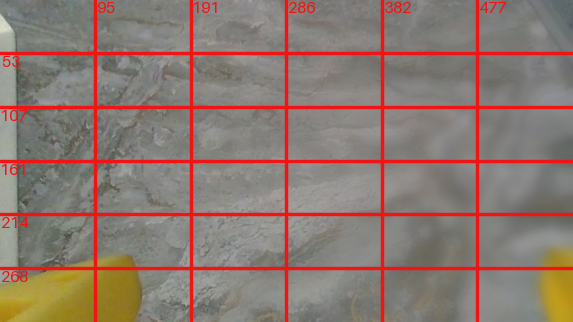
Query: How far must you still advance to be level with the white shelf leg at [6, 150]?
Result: roughly 13.1 cm
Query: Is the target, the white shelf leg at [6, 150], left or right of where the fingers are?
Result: left
